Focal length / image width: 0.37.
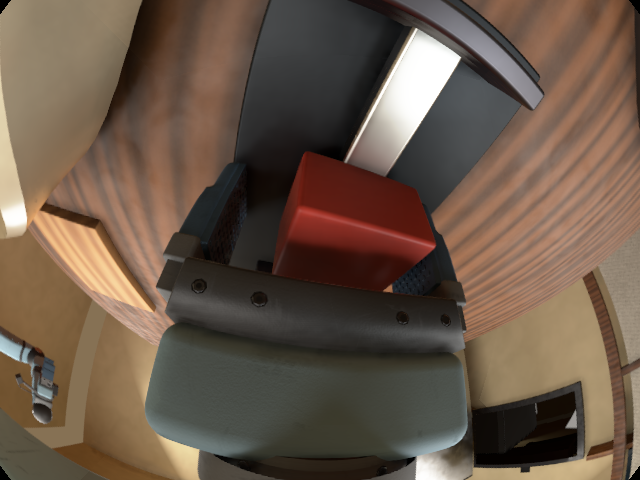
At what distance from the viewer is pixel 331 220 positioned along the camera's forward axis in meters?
0.074

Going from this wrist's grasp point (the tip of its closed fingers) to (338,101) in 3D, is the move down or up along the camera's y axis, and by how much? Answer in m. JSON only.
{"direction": "up", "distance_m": 0.038}

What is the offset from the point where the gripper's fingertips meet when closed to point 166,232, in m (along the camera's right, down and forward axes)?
(-0.155, 0.011, 0.070)

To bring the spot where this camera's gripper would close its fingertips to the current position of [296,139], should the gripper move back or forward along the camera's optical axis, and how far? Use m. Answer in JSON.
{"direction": "back", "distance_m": 0.030}

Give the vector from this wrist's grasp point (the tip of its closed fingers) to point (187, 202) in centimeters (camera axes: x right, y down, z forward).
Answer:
(-11.0, -1.2, 3.9)

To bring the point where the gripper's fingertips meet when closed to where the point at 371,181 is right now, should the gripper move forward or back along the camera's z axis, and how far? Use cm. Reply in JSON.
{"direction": "back", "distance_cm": 3.7}

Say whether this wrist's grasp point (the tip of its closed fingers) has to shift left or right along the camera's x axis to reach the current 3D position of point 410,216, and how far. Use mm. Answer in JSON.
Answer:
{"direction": "right", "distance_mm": 32}

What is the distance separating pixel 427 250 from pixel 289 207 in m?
0.057

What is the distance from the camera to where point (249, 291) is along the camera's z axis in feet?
0.205

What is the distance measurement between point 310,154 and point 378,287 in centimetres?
6.8

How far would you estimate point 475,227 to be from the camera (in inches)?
7.24

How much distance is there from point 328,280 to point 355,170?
0.049 m

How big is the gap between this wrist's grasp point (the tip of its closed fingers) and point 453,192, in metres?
0.101

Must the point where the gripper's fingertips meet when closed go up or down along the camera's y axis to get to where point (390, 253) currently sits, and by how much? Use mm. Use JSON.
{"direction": "down", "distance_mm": 24}

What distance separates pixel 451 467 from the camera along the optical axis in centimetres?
95.1

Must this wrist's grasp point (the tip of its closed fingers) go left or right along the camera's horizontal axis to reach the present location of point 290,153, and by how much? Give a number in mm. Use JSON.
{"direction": "left", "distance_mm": 17}

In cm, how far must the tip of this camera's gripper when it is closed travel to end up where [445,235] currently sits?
12.9

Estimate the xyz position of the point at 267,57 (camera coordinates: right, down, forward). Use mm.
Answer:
(-20, -69, 70)

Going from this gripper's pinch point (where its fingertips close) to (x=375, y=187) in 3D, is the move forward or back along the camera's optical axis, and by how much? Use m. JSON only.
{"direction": "back", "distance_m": 0.039}

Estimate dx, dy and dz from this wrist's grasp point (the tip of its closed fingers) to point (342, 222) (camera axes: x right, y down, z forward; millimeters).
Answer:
(4, 13, -56)
